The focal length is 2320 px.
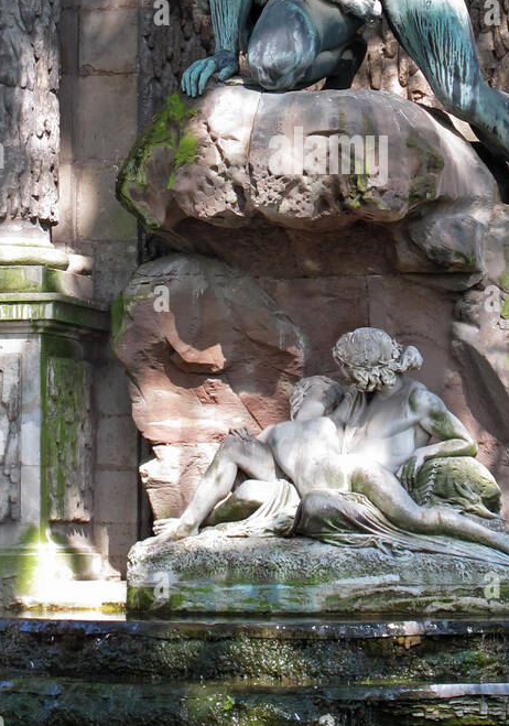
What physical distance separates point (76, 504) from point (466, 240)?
257cm

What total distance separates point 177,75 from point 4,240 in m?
1.41

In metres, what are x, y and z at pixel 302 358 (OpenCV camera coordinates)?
(0.24, -0.02, 11.58)

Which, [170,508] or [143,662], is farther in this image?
[170,508]

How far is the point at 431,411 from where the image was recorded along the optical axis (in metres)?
10.9

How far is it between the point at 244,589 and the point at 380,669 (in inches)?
43.4

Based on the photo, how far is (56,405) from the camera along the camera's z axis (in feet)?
39.2

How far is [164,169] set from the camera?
439 inches

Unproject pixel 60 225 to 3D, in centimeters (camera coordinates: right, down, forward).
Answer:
(-103, -73, 1238)

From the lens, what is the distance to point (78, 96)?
41.1ft

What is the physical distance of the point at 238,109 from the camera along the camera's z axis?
11.0 m

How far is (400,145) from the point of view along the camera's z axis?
10777 millimetres

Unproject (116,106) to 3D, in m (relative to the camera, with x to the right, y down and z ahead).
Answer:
(-0.75, -1.38, 12.47)

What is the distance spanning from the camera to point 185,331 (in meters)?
11.5

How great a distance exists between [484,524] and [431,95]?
3.36 m

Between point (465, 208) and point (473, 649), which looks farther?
point (465, 208)

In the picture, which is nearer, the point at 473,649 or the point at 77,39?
the point at 473,649

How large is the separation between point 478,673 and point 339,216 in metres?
2.48

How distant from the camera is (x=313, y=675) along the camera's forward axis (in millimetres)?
9414

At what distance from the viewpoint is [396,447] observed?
1090 cm

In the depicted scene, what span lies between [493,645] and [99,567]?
10.7ft
